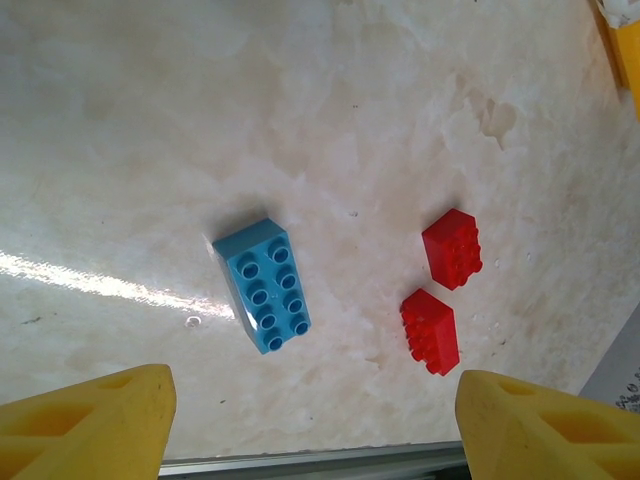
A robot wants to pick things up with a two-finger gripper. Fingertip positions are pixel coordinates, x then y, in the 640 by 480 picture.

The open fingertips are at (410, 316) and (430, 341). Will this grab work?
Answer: No

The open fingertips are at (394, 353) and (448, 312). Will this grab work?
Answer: Yes

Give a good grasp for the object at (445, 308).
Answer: [[422, 285], [422, 365]]

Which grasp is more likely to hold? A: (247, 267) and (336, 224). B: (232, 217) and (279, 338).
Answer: B

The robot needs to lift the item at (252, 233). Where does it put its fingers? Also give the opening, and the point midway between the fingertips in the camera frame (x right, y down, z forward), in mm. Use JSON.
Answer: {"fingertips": [[214, 309], [305, 260]], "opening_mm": 55, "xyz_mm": [-27, 21, 206]}

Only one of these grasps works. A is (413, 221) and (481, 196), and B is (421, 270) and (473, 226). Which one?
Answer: B

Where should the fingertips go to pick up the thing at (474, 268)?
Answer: [[421, 264], [471, 213]]

